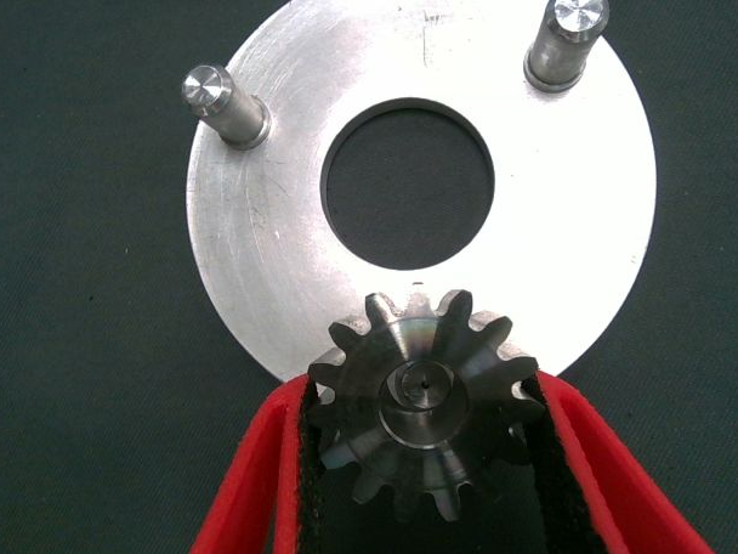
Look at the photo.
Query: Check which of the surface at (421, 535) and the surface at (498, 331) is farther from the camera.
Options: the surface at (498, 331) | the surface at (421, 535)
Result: the surface at (421, 535)
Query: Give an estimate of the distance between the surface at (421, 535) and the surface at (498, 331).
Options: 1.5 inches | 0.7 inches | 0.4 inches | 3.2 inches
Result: 3.2 inches
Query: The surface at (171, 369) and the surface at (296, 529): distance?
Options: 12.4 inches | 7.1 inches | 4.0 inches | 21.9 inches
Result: 4.0 inches
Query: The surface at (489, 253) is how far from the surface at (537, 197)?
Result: 0.8 inches.
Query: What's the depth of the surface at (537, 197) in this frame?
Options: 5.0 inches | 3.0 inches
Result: 5.0 inches
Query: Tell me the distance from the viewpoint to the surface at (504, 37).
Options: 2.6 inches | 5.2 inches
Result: 5.2 inches
